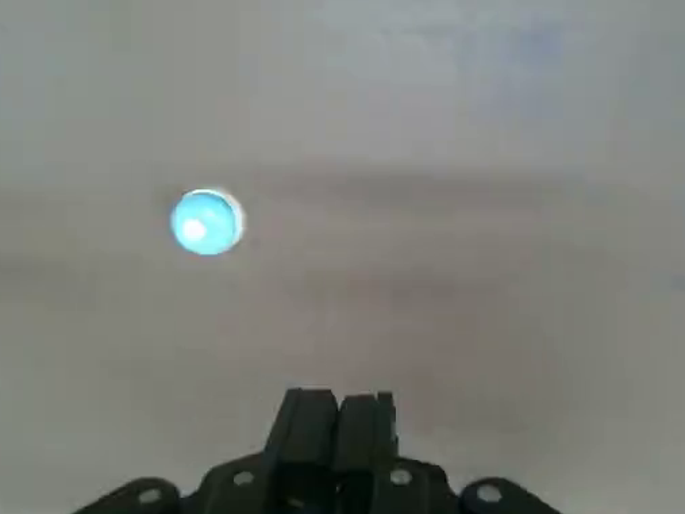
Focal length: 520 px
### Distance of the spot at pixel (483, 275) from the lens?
The spot at pixel (483, 275) sits about 49.4 cm away.

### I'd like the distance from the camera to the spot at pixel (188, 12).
Around 45.7 cm.

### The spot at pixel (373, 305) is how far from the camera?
It's 51.8 cm away.

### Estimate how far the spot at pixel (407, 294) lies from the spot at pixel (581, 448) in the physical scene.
They're about 25.5 cm apart.

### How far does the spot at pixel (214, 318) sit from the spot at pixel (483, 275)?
Roughly 27.5 cm.

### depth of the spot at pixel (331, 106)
About 46.4 cm from the camera.

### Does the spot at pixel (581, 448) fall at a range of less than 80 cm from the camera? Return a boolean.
True

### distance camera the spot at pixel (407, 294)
The depth is 51.0 cm.

